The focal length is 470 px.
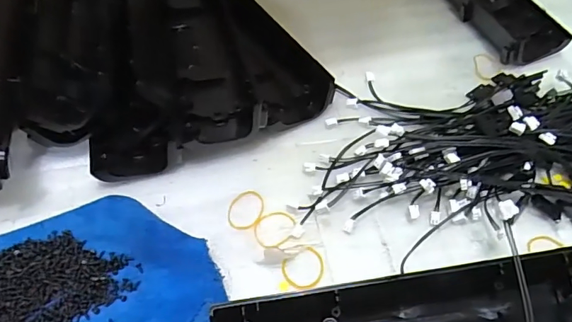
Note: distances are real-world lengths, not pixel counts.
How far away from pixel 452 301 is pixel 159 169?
239mm

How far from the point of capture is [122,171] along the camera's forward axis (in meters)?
0.37

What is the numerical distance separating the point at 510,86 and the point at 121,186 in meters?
0.34

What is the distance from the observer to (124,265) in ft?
1.06

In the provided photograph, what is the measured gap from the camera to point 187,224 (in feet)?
1.12

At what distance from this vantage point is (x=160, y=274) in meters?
0.31

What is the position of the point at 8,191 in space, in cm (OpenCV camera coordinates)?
(-21.9, 2.4, 37.5)

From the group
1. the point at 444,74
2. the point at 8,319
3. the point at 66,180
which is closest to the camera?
the point at 8,319

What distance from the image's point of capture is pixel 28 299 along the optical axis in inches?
12.12

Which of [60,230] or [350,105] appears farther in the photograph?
[350,105]

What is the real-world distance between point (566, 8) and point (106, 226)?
1.644ft

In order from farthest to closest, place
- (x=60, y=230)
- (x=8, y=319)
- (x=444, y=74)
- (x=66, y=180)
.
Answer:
1. (x=444, y=74)
2. (x=66, y=180)
3. (x=60, y=230)
4. (x=8, y=319)

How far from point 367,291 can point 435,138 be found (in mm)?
135

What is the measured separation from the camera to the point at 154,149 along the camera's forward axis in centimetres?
37.3

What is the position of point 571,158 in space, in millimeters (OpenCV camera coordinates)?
(216, -2, 344)

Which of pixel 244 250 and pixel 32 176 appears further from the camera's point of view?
pixel 32 176

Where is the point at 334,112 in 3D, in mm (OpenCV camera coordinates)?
(43, -43, 409)

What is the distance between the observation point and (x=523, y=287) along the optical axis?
0.27 metres

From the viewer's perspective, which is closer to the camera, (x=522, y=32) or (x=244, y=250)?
(x=244, y=250)

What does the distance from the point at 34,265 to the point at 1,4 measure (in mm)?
220

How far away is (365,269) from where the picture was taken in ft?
1.05

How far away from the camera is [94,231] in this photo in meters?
0.34

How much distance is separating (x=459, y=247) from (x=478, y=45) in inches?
8.89
